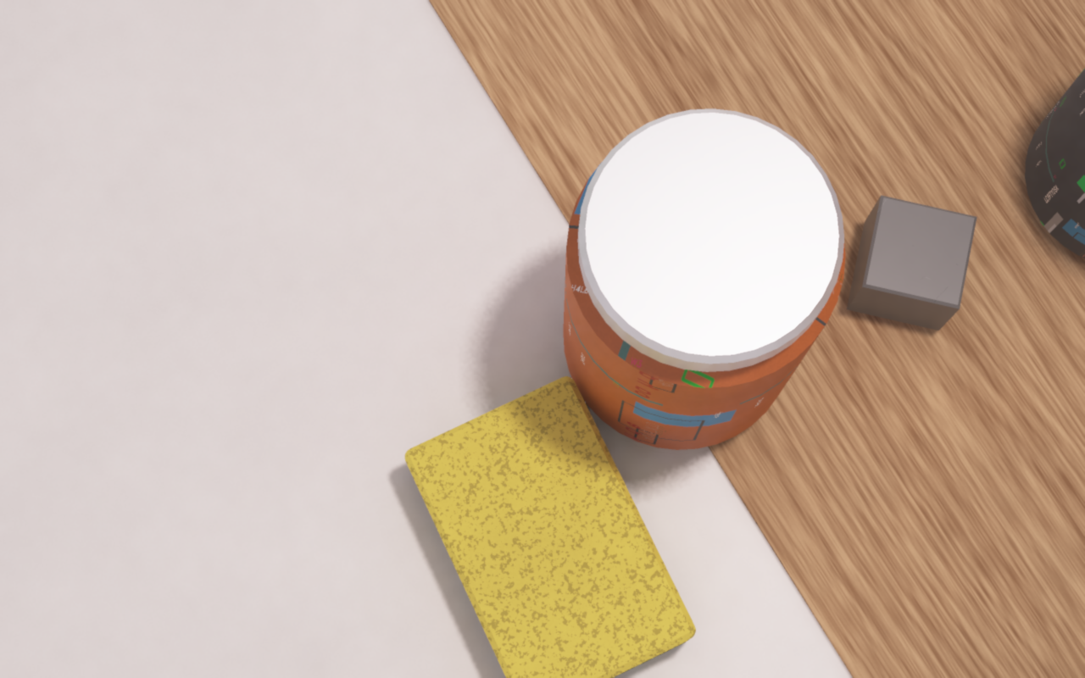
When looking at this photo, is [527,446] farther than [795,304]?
Yes

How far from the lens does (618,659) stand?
58.0cm

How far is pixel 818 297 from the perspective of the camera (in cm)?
49.3

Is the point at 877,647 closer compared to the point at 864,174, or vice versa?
the point at 877,647

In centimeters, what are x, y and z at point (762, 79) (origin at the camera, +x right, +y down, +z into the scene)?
(8.4, -9.9, 65.4)

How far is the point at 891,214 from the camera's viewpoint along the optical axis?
1.988 ft

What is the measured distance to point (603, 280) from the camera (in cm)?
49.4

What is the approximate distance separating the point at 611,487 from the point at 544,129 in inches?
5.69

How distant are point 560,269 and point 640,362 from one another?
0.139 m

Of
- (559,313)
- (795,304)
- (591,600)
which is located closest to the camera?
(795,304)

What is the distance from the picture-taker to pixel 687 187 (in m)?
0.500

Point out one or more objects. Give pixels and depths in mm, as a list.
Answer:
- jar (698, 275): 494 mm
- sponge (549, 540): 589 mm

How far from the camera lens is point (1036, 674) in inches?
23.76

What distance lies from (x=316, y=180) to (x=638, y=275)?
0.196 meters

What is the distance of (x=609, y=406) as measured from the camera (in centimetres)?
58.6

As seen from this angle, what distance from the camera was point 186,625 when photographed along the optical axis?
24.05 inches

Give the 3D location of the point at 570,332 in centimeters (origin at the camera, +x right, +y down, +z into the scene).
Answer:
(0.9, -0.2, 56.5)

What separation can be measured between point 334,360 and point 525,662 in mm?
134
